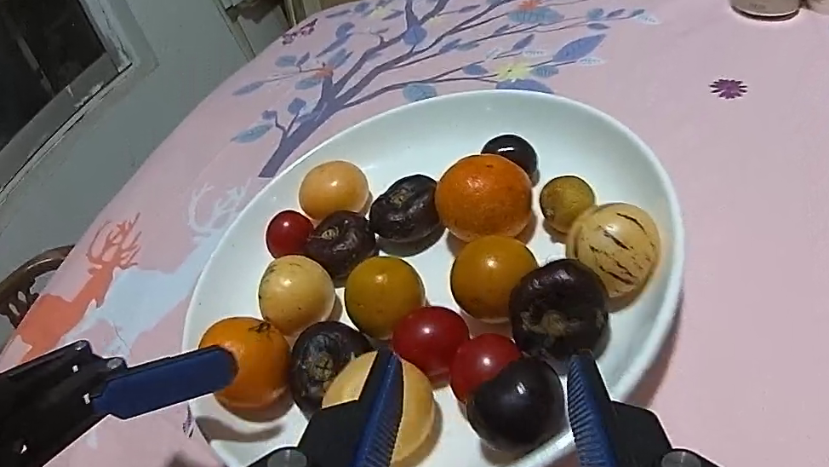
The estimated width of the dark wrinkled fruit seen at (557, 307) is 4 centimeters.
